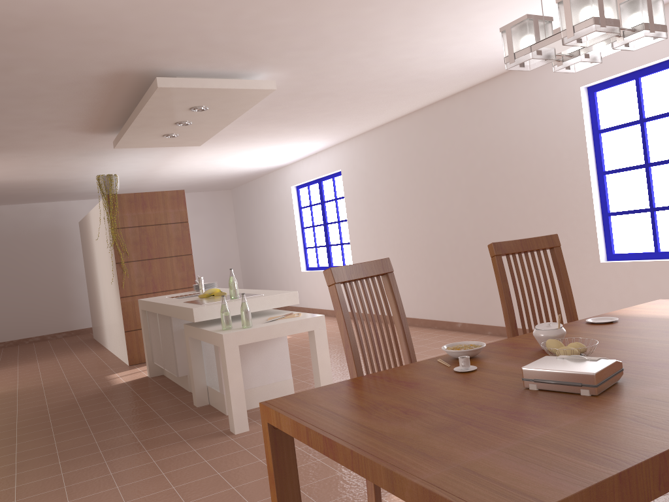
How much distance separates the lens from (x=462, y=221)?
6.11 m

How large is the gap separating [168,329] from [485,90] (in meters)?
3.71

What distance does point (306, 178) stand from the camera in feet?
30.1

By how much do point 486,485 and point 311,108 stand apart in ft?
17.3

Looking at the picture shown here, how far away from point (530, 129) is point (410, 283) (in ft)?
8.28

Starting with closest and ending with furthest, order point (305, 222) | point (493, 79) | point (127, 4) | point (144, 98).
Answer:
point (127, 4) → point (144, 98) → point (493, 79) → point (305, 222)

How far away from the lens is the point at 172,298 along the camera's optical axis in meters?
5.45

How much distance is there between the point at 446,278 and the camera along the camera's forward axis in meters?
6.44

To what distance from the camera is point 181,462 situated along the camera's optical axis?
3306 mm

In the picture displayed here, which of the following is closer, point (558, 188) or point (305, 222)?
point (558, 188)

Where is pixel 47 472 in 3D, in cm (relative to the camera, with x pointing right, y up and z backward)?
(-170, -131, -342)

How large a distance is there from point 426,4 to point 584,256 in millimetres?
2553

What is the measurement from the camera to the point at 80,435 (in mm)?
4101

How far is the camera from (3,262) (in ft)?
33.6

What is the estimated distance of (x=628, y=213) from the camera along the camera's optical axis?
4.55 m

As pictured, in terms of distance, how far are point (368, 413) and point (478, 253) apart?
15.8 feet

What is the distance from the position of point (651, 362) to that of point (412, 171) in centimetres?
541

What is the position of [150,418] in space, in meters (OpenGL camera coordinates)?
(-1.37, -1.25, -4.33)

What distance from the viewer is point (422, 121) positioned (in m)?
6.50

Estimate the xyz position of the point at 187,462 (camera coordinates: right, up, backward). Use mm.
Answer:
(-834, -1202, -3294)

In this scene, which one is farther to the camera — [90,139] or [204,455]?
[90,139]

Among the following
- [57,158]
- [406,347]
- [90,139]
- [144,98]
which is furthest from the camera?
[57,158]

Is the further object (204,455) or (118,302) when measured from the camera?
(118,302)
